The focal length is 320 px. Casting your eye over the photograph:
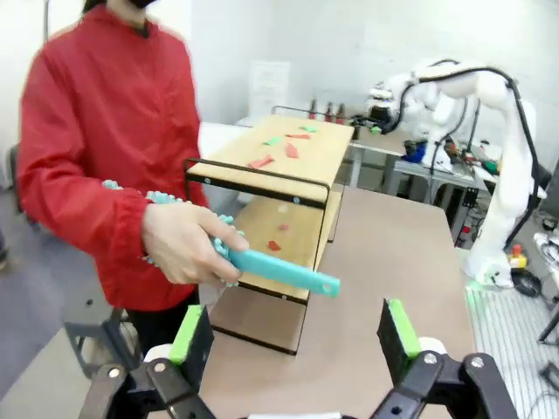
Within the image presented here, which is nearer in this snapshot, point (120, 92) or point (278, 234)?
point (120, 92)

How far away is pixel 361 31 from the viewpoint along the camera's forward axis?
118.36 inches

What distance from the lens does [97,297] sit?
115.0 cm

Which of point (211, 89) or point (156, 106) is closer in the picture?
point (156, 106)

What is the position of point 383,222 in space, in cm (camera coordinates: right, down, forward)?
(33.2, 2.4, 102.4)

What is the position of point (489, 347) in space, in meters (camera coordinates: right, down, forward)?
(0.610, 0.395, 0.746)

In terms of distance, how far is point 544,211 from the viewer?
120.28 inches

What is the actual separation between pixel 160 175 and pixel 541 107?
13.711 feet

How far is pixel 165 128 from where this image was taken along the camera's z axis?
0.60m

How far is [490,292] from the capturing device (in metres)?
0.94

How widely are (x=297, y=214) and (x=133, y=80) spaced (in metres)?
0.45

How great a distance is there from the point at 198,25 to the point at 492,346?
7.687ft

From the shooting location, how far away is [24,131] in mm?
382

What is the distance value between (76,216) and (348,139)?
51.1 cm

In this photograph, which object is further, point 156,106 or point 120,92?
point 156,106

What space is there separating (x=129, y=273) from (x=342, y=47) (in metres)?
3.34

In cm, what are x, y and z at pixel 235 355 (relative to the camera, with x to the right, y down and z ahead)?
(-9.3, 26.8, 56.0)

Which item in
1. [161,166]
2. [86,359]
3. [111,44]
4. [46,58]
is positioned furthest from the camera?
[86,359]

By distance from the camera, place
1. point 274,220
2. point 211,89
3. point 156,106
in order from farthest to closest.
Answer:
point 211,89, point 274,220, point 156,106

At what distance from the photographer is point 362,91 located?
336.8 cm

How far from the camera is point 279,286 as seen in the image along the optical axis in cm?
51.0

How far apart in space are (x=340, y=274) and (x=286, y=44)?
3.22 meters

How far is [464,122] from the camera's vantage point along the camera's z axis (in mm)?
2789
